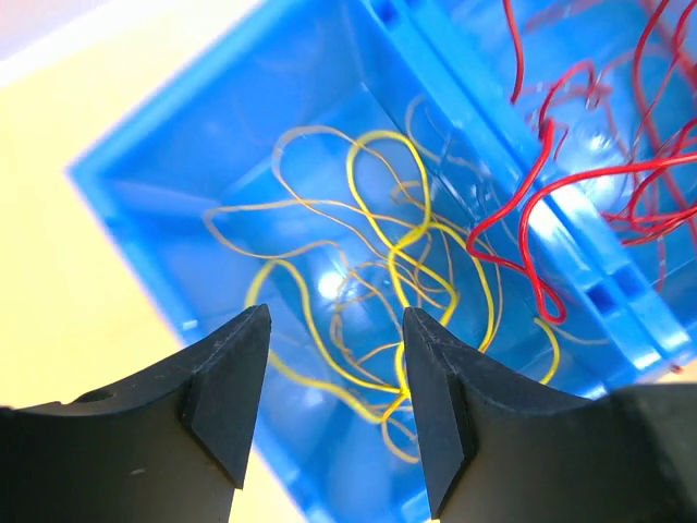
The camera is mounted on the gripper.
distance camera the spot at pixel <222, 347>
10.4 cm
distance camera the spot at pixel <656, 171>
24.7 cm
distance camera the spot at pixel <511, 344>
26.8 cm
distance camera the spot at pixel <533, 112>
25.7 cm
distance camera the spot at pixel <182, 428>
7.7 cm
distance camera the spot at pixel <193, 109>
18.4 cm
